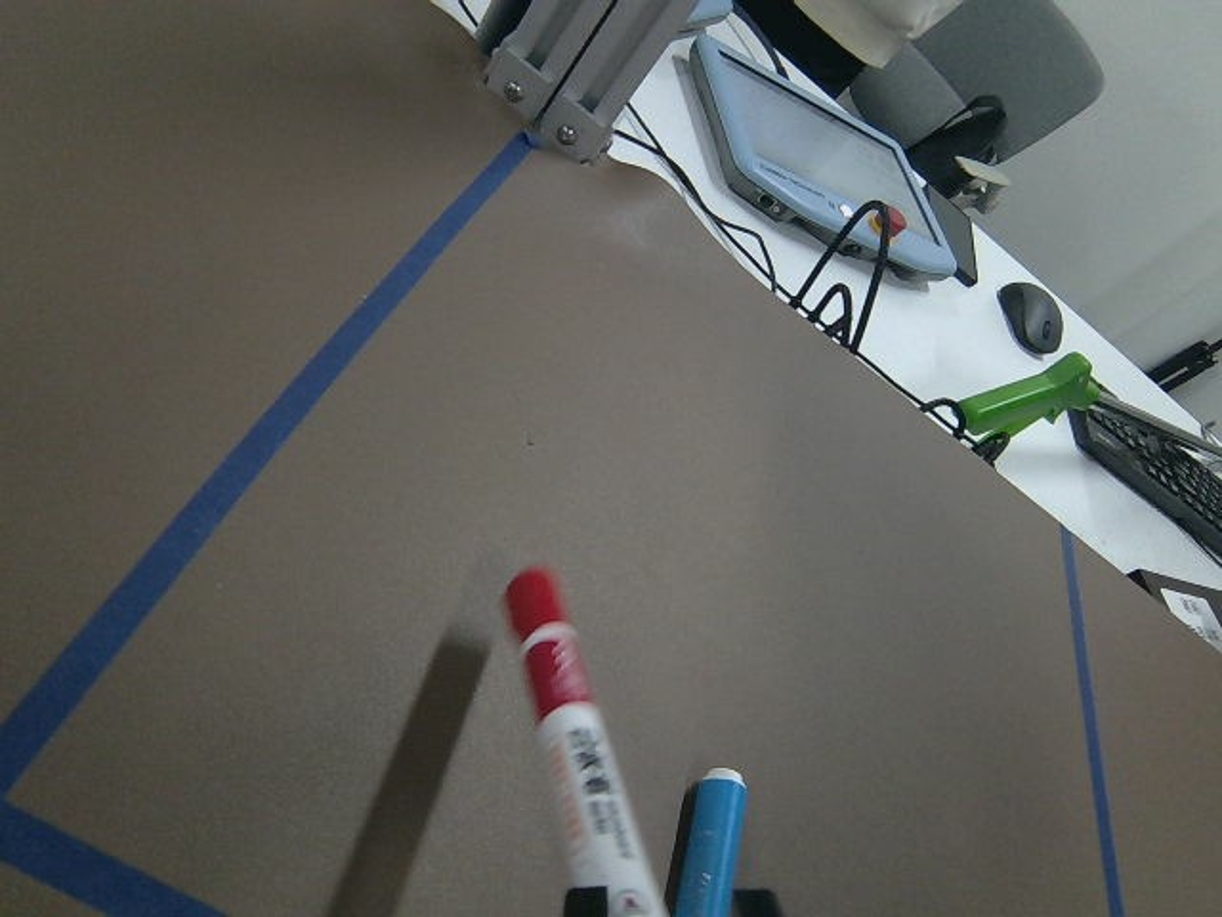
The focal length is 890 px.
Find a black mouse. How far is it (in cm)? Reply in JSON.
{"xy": [1033, 314], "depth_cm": 101.5}
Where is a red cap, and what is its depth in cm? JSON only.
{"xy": [531, 597], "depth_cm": 25.1}
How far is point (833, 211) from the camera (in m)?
0.825
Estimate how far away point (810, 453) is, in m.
0.439
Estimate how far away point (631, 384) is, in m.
0.388
